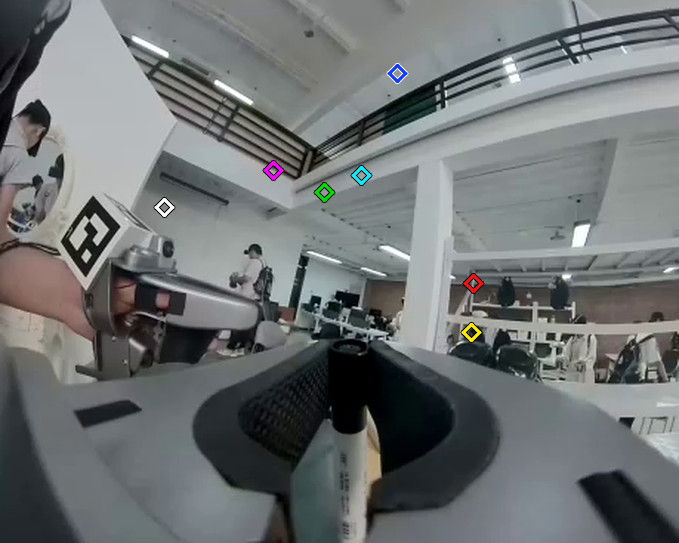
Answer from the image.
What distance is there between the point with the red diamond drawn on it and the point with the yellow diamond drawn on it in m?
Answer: roughly 0.42 m
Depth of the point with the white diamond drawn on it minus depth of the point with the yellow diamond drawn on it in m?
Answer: The point with the white diamond drawn on it sits 1.63 m further back.
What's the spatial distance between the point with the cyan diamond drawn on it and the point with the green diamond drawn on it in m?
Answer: Estimated: 0.67 m.
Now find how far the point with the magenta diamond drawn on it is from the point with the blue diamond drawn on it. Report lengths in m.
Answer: 2.94 m or so.
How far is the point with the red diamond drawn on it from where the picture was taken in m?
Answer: Roughly 1.79 m from the viewpoint.
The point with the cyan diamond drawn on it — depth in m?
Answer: Looks like 2.26 m.
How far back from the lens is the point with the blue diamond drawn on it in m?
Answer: The camera is 3.08 m from the point with the blue diamond drawn on it.
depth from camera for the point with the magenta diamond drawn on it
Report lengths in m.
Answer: The point with the magenta diamond drawn on it sits about 3.28 m away.
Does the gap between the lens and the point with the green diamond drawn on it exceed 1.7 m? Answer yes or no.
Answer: Yes
